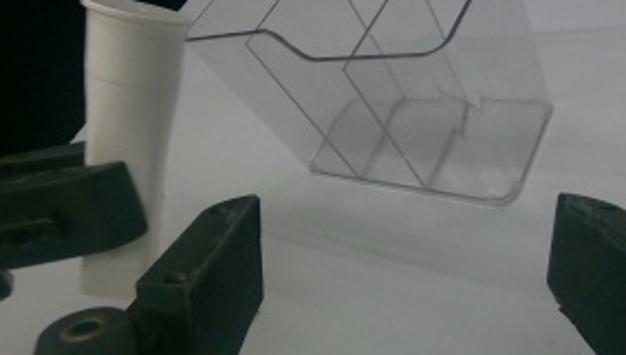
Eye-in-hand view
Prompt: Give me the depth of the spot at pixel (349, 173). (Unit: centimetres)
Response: 25.0 centimetres.

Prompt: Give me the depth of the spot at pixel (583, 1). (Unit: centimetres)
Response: 23.8 centimetres.

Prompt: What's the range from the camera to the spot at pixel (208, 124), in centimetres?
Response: 39.0 centimetres.

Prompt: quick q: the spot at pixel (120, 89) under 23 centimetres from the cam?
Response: Yes.

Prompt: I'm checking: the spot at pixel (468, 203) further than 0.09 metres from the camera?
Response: Yes.

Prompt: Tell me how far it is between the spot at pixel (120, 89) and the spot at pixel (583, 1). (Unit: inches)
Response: 9.0 inches.

